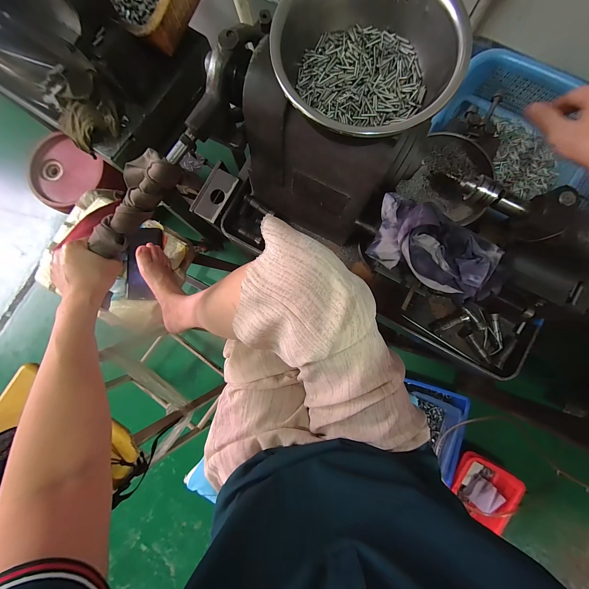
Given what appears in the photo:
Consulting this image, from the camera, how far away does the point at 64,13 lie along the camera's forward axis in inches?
17.76

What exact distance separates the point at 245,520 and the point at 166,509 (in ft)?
4.50

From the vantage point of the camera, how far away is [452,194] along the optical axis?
0.39 meters

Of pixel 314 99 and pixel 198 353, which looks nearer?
pixel 314 99

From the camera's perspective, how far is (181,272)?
0.58 m

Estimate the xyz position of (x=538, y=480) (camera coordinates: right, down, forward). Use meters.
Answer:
(1.101, 0.838, 1.141)

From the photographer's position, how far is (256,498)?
276 millimetres

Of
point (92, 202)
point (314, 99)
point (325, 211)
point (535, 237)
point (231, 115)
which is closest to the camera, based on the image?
point (314, 99)

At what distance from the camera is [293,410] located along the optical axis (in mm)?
391

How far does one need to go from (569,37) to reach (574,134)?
1.496 ft

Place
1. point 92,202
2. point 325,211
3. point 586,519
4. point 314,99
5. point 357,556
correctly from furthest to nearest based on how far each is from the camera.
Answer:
point 586,519 > point 92,202 > point 325,211 > point 314,99 > point 357,556

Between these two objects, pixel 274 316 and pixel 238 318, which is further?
pixel 238 318

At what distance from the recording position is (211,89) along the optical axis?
1.090 feet

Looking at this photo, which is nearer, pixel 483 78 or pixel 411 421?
pixel 411 421

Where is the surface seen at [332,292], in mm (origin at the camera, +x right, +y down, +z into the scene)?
(41, -3, 270)

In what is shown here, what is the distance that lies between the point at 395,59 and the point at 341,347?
0.33 meters

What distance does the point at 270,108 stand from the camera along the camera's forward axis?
315 mm

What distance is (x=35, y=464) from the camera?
0.699ft

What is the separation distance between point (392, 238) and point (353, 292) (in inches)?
4.60

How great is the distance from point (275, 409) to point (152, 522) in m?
1.38

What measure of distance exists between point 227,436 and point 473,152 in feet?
1.91

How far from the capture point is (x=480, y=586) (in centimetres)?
16.6

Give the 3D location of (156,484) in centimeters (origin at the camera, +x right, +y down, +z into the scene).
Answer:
(-66.1, 91.2, 121.1)
